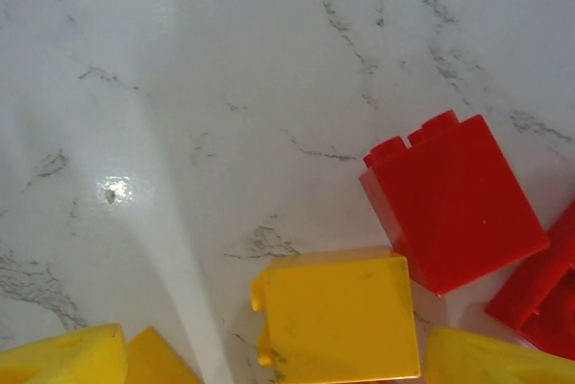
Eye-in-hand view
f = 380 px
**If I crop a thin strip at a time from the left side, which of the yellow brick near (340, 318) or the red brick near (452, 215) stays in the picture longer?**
the red brick

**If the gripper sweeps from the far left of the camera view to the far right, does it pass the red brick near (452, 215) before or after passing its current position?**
after

